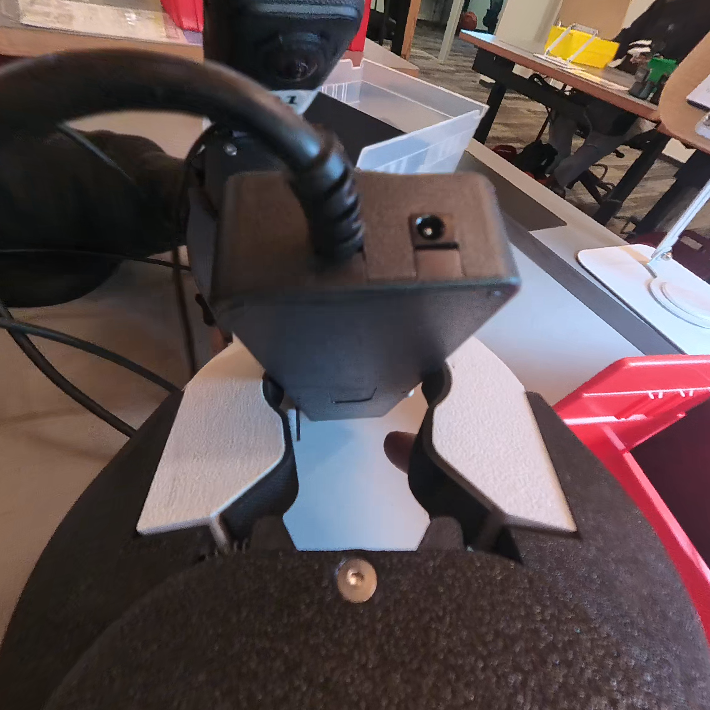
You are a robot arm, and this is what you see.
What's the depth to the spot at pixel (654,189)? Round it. Approximately 285 centimetres.
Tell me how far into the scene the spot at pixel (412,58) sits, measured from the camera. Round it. Approximately 458 centimetres.
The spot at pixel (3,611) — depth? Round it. Approximately 15 centimetres.
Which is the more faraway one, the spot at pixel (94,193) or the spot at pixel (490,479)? The spot at pixel (94,193).
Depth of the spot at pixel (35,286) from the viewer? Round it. Approximately 24 centimetres.
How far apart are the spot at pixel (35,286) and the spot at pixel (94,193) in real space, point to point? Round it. Approximately 8 centimetres.
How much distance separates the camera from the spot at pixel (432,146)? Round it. Approximately 38 centimetres.
